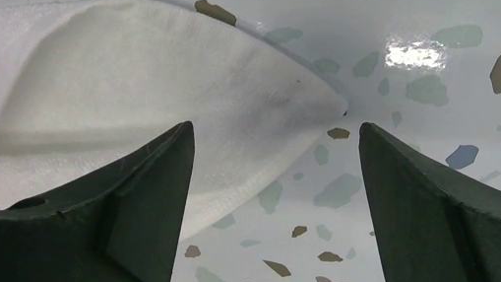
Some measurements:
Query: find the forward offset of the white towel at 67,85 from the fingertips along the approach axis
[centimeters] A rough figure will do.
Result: 4 cm
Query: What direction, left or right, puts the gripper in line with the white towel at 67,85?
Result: left
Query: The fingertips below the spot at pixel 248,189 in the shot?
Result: no
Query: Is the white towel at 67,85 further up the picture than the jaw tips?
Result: yes
